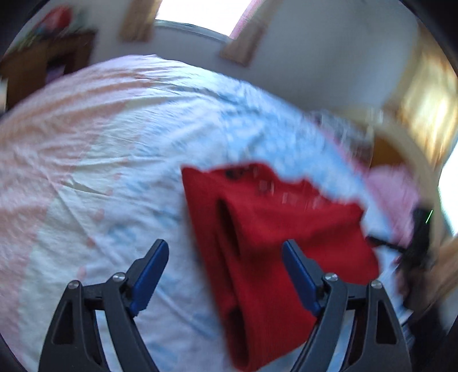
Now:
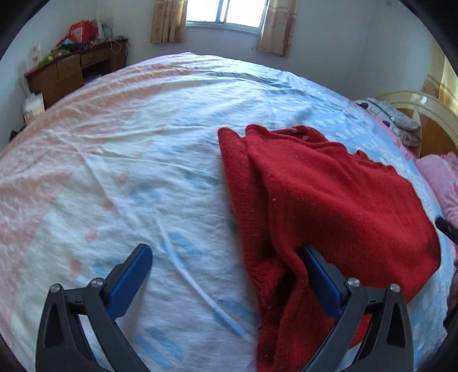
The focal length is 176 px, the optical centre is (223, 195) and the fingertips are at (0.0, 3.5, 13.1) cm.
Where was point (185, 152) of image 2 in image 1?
[151, 189]
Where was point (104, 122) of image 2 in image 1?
[71, 144]
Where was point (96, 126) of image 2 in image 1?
[63, 149]
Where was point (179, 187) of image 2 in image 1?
[150, 226]
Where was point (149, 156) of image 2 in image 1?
[119, 193]
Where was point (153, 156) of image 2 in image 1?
[123, 192]
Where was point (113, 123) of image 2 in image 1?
[79, 147]
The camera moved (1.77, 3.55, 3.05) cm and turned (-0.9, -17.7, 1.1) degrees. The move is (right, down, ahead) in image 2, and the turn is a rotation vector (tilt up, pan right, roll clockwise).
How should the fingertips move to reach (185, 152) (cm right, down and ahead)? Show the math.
In image 1: (151, 189)
Lens distortion: small
Corrected for the turn = (151, 189) rotated by (0.9, 17.7, -1.1) degrees = (209, 188)
Parallax in y = 188 - 152 = 36 px
Pixels from centre = 188 - 195 = -7 px
Depth = (focal length × move down - pixels from centre × move ahead) / parallax = (176 × 3.55 - (-7) × 3.05) / 36 = (624.8 - (-21.35)) / 36 = 646.15 / 36 = 17.9 cm
Right of the camera ≈ -4.0 cm
Down from the camera ≈ -4.5 cm
From the fingertips = (right, down, depth) - fingertips = (-4.0, -4.5, 17.9) - (0.0, 3.5, 13.1) = (-4.0, -8.0, 4.8) cm
Would closing now pinch that exact spot? no
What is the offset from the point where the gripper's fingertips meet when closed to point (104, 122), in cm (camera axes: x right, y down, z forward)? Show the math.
In image 1: (71, 144)
Lens distortion: too large to triangulate
Depth by eye ≈ 19.7 cm
Right of the camera ≈ -17.3 cm
Down from the camera ≈ -10.6 cm
From the fingertips = (right, down, depth) - fingertips = (-17.3, -10.6, 19.7) - (0.0, 3.5, 13.1) = (-17.3, -14.1, 6.6) cm
Would closing now pinch that exact spot? no
